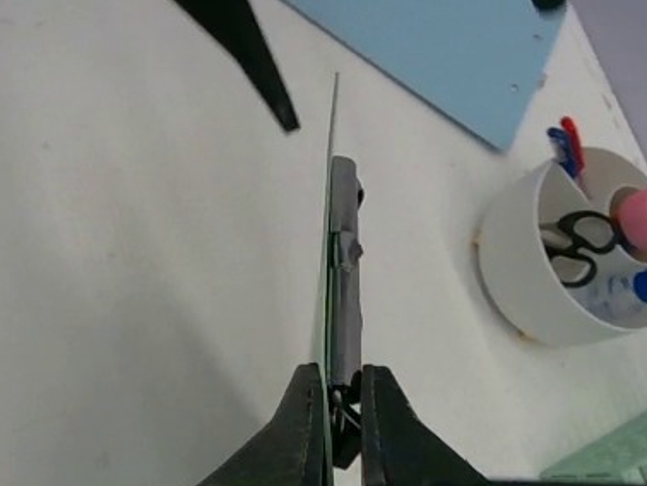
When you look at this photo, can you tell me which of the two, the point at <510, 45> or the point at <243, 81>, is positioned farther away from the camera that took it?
the point at <510, 45>
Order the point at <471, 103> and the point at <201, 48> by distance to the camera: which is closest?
the point at <201, 48>
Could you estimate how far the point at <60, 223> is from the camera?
roughly 44.1 centimeters
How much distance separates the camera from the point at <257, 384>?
roughly 45.6 centimeters
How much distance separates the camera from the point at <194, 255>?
roughly 46.8 centimeters
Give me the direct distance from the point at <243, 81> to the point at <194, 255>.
roughly 14.9 centimeters
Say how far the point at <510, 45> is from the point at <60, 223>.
roughly 44.1 centimeters
